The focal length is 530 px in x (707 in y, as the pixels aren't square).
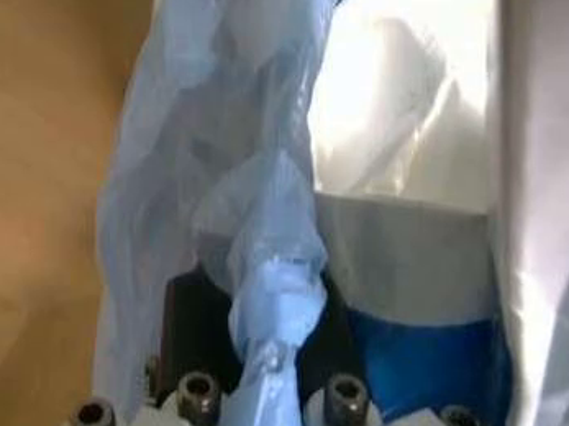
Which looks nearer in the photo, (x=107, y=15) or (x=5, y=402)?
(x=5, y=402)

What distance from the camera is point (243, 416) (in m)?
0.090

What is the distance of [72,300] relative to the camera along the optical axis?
0.454m

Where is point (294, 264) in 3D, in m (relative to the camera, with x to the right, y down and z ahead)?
(0.002, 0.008, 0.108)

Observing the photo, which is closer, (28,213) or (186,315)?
(186,315)

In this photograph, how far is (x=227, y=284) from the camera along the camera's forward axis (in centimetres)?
11.9

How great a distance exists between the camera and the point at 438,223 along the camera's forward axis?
120 mm

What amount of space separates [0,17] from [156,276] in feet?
1.798

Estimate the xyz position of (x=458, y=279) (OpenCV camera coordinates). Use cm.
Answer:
(3.7, 1.1, 12.1)

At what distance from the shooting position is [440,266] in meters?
0.122

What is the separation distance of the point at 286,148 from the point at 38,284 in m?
0.406

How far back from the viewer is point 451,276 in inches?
4.78

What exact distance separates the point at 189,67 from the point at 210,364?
5.9 cm

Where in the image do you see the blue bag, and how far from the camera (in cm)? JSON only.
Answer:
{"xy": [259, 359], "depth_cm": 9.7}

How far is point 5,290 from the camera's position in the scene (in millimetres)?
440

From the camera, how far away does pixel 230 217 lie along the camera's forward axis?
11.7cm
